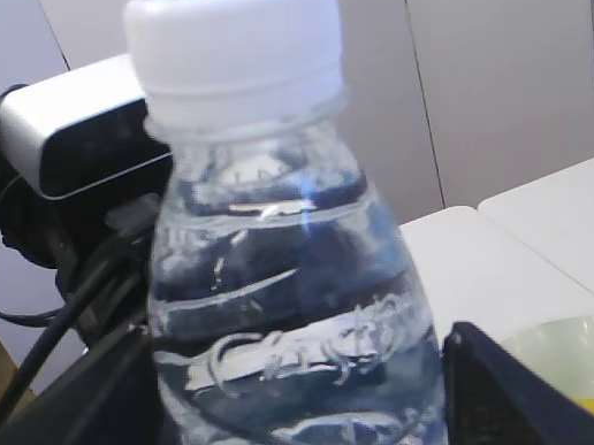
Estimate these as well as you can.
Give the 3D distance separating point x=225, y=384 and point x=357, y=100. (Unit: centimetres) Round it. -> 136 cm
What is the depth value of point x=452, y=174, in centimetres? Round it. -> 153 cm
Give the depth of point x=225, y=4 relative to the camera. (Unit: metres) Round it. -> 0.09 m
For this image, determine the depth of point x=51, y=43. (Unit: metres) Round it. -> 1.17 m
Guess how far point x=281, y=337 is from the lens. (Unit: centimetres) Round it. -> 10 cm
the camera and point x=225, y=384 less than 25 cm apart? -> yes
